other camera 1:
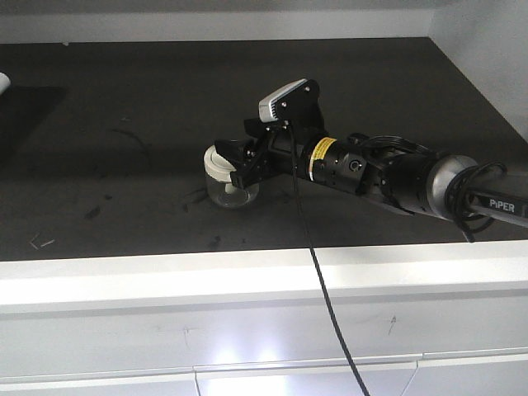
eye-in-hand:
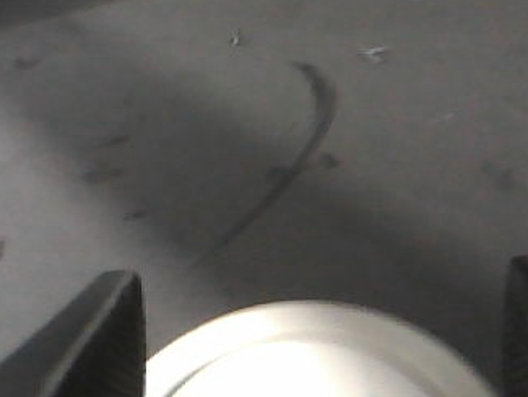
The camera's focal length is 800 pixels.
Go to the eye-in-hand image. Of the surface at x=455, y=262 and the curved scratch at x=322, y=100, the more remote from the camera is the curved scratch at x=322, y=100.
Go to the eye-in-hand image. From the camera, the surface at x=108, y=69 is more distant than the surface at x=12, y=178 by 8.0 centimetres.
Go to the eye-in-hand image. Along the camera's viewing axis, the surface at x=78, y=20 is 50.6 centimetres out.
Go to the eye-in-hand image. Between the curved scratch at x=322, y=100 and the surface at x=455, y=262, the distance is 13.6 centimetres.
